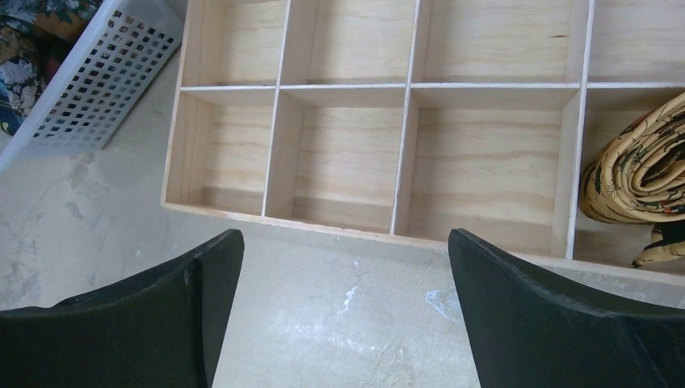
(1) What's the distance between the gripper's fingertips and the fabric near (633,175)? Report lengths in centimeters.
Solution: 18.2 cm.
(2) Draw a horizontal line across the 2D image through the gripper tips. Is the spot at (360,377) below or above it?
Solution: Below.
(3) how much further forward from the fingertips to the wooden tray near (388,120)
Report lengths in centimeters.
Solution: 16.0 cm.
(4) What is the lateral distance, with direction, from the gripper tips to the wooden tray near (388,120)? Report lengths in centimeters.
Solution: 3.6 cm right.
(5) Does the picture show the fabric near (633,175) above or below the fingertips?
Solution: Above.
